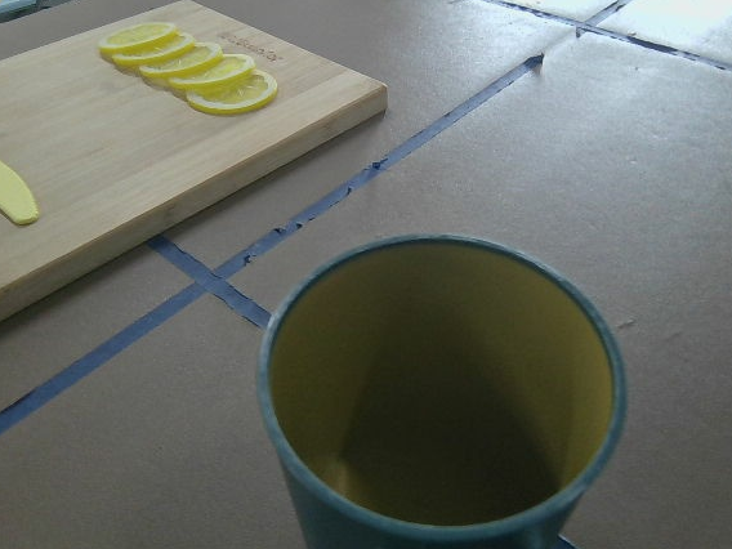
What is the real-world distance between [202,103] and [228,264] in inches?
5.21

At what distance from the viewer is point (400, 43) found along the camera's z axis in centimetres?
47.7

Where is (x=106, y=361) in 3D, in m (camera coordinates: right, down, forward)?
(-0.111, 0.037, 0.255)

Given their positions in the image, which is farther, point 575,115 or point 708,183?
point 575,115

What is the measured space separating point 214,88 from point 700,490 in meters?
0.340

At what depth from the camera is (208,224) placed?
320 millimetres

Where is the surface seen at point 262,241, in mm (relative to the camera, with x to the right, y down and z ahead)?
(-54, -17, 309)

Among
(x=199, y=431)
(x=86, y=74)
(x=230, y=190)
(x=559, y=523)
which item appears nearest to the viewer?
(x=559, y=523)

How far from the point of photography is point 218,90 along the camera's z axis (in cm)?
38.6

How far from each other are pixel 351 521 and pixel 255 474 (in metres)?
0.111

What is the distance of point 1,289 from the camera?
266mm

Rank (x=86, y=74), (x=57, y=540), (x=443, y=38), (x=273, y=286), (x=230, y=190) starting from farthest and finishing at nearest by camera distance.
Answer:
1. (x=443, y=38)
2. (x=86, y=74)
3. (x=230, y=190)
4. (x=273, y=286)
5. (x=57, y=540)

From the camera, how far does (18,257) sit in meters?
0.281

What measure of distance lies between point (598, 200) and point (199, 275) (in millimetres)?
216

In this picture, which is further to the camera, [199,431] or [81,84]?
[81,84]

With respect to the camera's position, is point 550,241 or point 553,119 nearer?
point 550,241

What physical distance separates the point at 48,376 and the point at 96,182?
11.8 centimetres

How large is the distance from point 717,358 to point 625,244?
0.074 meters

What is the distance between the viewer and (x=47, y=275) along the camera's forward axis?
10.94 inches

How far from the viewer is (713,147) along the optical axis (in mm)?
365

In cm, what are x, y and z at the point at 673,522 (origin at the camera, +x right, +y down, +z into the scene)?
(10.3, 8.4, 20.3)

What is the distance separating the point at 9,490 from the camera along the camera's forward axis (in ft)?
0.703

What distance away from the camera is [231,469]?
0.720 ft
